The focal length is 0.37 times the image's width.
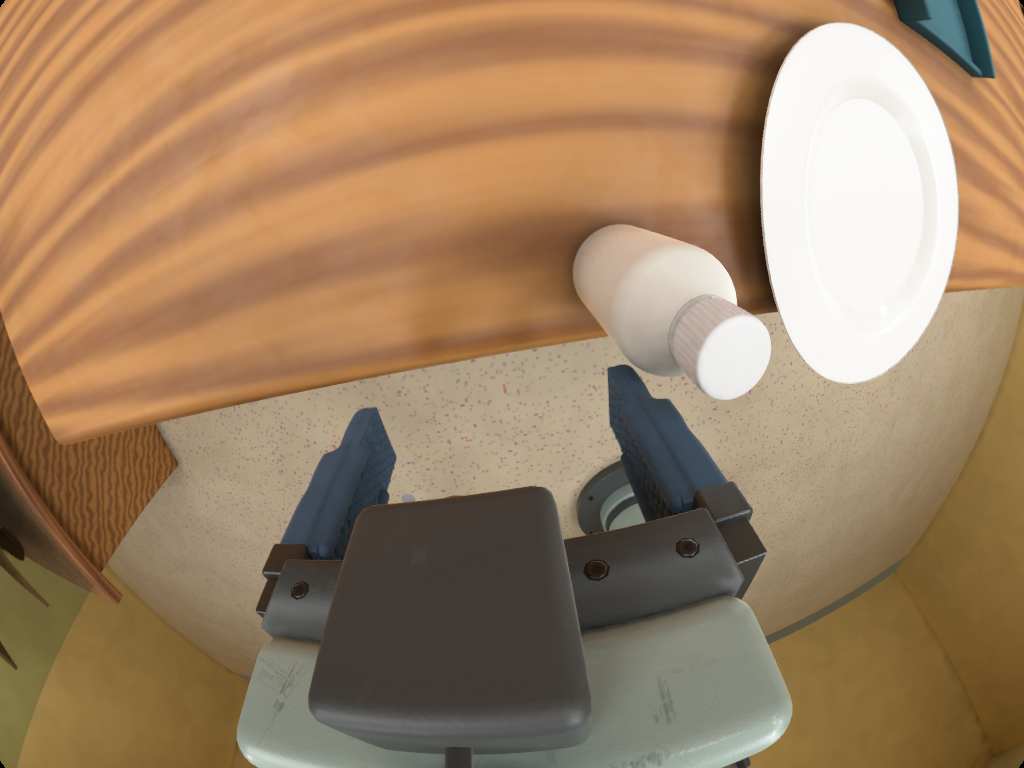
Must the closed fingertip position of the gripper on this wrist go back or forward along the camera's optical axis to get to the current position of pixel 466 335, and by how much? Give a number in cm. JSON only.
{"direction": "forward", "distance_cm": 4.3}

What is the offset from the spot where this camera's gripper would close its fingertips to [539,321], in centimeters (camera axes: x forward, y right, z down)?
(4.2, 2.1, -4.6)

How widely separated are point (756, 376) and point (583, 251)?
0.103 metres

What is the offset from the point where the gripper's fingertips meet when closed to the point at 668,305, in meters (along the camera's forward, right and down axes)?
(-0.050, 0.054, -0.037)

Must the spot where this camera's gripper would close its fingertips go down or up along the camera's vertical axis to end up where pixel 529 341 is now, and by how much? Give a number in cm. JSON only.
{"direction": "up", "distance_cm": 3.6}

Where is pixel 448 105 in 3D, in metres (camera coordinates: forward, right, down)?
(0.144, -0.030, -0.130)

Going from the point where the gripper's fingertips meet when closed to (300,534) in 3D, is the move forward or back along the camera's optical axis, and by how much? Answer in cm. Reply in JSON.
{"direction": "back", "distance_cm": 6.7}

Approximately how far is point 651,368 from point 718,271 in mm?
41

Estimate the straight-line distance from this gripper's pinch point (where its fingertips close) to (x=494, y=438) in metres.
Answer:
1.137

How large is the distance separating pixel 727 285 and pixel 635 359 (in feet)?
0.135

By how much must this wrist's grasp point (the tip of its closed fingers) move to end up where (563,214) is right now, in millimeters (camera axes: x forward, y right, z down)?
(16, 32, -96)

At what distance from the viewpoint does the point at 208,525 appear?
1.498 meters

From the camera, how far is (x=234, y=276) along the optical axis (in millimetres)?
174

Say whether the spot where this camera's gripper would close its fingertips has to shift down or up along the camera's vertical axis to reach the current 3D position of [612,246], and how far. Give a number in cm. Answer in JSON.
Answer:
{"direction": "up", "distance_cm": 6.8}

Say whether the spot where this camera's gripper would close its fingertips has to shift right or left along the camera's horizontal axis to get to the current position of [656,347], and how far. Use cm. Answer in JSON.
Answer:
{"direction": "right", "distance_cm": 5.3}

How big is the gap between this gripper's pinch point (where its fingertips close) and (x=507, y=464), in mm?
1212

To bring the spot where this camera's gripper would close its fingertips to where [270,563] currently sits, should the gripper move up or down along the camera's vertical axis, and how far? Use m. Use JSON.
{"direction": "down", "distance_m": 0.035}

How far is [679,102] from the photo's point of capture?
5.68 inches

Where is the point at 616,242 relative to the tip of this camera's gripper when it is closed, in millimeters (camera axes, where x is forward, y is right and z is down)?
(-15, 49, -70)

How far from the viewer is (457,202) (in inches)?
6.61
